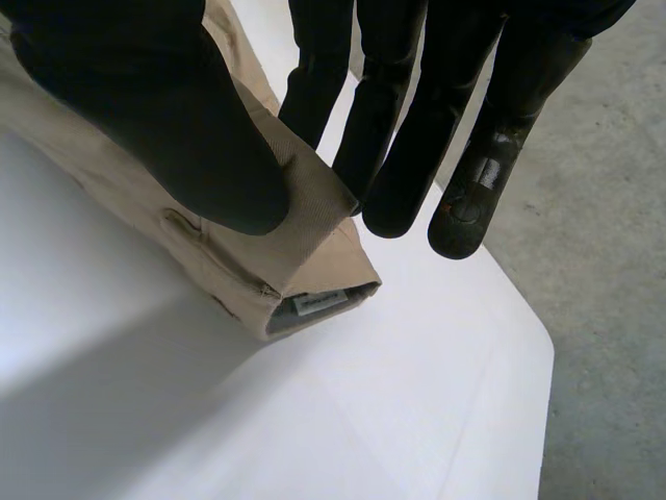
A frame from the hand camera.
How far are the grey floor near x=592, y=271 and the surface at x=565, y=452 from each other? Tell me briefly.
As the crow flies, the grey floor near x=592, y=271 to the surface at x=565, y=452 is 15.8 inches.
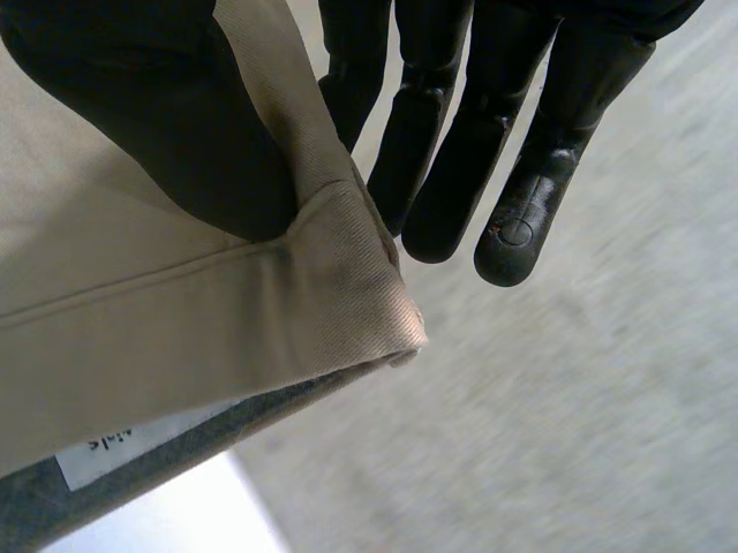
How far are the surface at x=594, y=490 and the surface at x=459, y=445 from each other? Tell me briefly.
As the crow flies, the surface at x=594, y=490 to the surface at x=459, y=445 is 7.5 inches.
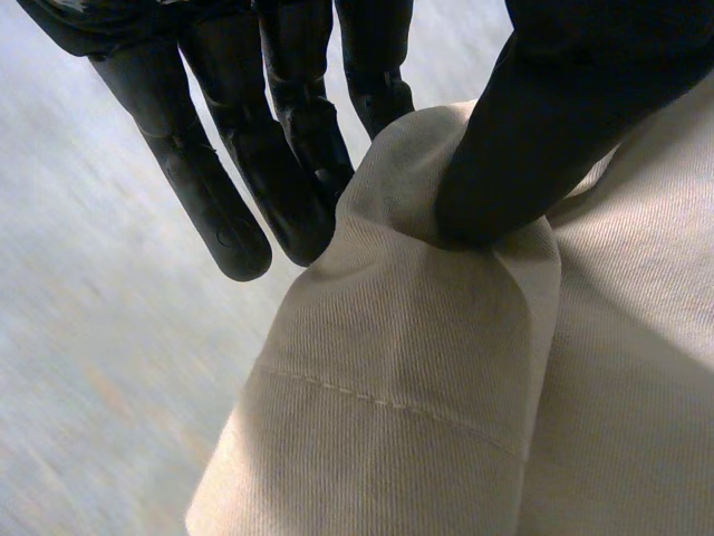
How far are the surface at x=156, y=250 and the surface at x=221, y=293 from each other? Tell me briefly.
As the crow flies, the surface at x=156, y=250 to the surface at x=221, y=293 is 4.9 inches.
